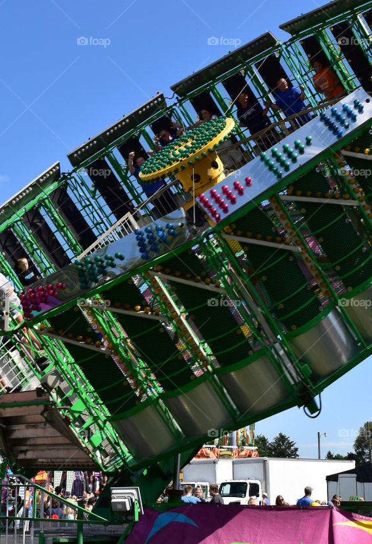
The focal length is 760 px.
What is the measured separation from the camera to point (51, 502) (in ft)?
70.3

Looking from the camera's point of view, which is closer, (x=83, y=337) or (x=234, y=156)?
(x=83, y=337)

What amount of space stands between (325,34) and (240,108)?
2.10 metres

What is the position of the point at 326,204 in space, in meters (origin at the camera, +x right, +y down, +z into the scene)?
(1.95, -0.94, 10.54)

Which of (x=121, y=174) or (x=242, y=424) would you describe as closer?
(x=242, y=424)

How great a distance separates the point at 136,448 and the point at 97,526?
1.72 meters

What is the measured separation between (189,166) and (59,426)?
14.7ft

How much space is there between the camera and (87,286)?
10.5m

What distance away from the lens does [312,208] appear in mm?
10551

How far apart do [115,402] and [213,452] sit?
26.0 m

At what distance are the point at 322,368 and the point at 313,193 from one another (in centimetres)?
257

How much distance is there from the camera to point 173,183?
520 inches

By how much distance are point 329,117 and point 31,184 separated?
752 cm

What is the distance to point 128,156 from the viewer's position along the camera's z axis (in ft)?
50.1

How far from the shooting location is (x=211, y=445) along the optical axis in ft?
121

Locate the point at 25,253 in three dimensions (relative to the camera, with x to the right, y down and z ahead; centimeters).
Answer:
(-333, -39, 1578)

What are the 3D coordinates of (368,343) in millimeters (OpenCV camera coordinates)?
(2683, 1046, 11229)

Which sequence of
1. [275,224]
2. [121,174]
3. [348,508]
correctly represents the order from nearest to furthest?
[275,224], [348,508], [121,174]

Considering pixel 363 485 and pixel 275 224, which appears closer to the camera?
pixel 275 224

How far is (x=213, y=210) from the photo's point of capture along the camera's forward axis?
9.89 metres

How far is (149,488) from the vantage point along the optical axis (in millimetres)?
12221

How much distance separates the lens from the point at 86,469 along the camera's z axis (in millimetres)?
12622

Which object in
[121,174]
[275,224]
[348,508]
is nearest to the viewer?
[275,224]
